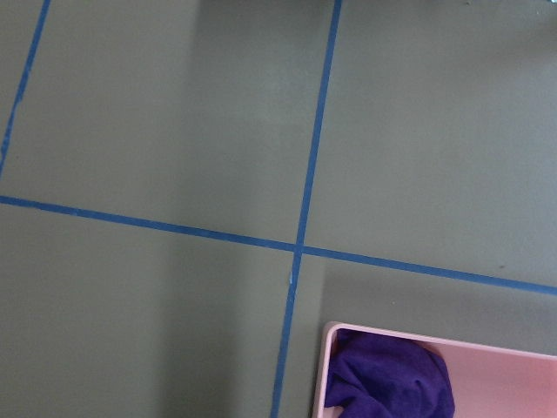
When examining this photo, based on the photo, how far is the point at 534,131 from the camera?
535 mm

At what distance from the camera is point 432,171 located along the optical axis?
1.726 feet

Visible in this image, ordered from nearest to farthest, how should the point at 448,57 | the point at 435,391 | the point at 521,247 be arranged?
the point at 435,391
the point at 521,247
the point at 448,57

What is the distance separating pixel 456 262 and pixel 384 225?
10.1cm

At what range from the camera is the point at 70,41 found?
21.71 inches

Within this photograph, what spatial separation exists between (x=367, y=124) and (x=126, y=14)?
0.366 metres

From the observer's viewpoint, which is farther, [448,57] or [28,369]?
[448,57]

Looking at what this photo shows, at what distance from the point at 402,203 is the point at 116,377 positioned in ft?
1.359

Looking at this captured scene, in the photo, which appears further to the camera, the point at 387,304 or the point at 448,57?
the point at 448,57

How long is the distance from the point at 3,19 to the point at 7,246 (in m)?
0.317

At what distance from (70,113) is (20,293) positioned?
239mm

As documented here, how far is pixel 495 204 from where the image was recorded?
52.0 centimetres

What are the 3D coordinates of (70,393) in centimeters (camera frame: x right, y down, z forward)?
(-25.0, 22.2, 48.0)

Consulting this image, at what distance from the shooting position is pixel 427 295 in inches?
19.78

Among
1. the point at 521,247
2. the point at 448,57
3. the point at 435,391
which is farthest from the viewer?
the point at 448,57

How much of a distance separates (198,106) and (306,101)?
0.475 ft

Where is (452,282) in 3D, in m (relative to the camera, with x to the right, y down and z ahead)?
(0.216, 0.094, 0.505)

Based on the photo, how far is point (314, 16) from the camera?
1.834 ft

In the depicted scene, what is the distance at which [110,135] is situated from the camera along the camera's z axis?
53.2 cm

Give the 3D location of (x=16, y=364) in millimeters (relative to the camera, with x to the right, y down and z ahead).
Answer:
(-320, 190, 486)

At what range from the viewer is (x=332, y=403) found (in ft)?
1.571

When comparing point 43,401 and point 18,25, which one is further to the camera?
point 18,25

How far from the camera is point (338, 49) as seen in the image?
0.552 m
